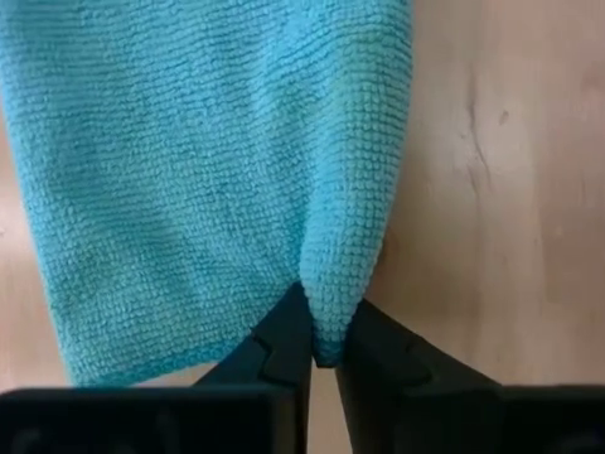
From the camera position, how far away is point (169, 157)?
0.111 meters

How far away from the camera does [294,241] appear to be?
0.106 metres

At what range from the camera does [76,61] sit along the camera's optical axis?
11.1cm

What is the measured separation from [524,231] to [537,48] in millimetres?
45

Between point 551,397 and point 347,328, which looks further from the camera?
point 347,328

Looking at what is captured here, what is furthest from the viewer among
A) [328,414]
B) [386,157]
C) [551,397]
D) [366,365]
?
[328,414]

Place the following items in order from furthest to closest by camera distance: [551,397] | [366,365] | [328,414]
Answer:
[328,414]
[366,365]
[551,397]

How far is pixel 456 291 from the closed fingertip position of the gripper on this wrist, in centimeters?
3.6

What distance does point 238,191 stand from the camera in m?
0.108

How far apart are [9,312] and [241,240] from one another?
89 mm

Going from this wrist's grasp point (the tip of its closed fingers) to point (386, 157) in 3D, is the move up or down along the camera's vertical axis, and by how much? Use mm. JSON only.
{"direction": "up", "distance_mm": 36}

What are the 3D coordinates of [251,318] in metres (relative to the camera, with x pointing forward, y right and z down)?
(0.108, -0.014, 0.024)

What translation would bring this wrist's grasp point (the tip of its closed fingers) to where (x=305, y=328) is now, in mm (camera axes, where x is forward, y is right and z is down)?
(-31, -4, -1)

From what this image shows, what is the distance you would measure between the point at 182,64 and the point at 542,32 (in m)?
0.091

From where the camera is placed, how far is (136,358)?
0.108 m

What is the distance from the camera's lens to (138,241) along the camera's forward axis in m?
0.111

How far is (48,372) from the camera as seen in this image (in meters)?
0.132

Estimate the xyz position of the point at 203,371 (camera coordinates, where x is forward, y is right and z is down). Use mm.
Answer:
(118, -29, 42)

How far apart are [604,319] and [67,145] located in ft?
0.486

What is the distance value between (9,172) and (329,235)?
0.105 metres

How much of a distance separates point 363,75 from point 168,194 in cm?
6.0

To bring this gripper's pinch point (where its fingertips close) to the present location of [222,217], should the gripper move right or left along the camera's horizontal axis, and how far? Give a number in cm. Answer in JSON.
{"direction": "left", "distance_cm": 2.6}

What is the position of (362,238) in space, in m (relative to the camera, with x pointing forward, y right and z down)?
(0.092, 0.013, 0.003)

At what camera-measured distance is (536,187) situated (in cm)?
10.4

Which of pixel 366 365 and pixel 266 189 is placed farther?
pixel 266 189

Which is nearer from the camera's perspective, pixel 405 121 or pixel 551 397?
pixel 551 397

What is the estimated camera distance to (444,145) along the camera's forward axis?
0.107m
